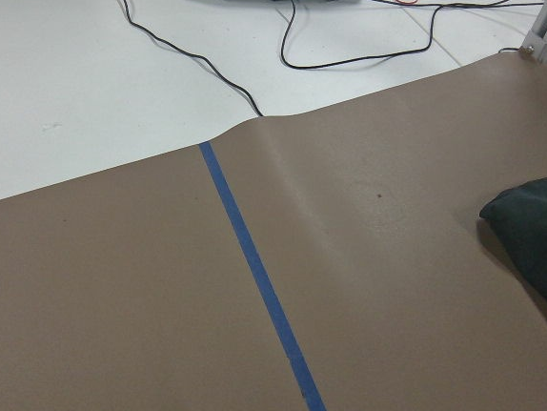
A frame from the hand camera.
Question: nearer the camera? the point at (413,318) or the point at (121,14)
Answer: point at (413,318)

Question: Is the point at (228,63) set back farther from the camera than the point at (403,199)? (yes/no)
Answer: Yes

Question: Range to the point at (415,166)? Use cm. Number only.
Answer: 39.5

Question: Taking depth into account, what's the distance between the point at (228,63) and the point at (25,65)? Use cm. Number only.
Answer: 28.9

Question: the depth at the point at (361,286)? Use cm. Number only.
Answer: 32.8

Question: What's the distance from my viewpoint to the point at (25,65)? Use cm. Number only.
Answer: 63.9

